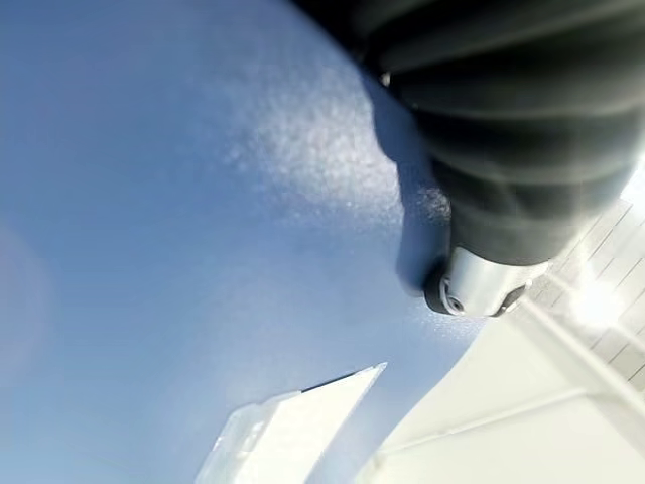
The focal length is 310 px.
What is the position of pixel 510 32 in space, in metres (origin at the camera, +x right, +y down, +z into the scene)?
(0.059, -0.075, 0.104)

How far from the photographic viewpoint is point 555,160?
0.412 feet

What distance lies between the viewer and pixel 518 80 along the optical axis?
0.111 metres

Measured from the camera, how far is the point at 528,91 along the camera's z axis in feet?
0.369

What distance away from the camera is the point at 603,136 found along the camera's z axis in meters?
0.119

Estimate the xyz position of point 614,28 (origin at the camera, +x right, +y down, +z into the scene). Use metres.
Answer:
(0.093, -0.075, 0.101)

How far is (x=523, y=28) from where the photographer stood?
103 millimetres

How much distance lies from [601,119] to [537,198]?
36 millimetres

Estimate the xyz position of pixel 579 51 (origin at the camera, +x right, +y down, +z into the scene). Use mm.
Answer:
(82, -68, 104)

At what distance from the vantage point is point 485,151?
0.135 metres

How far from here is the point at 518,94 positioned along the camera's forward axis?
0.114 meters

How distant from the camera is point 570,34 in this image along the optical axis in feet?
0.335

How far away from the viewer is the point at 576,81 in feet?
0.353
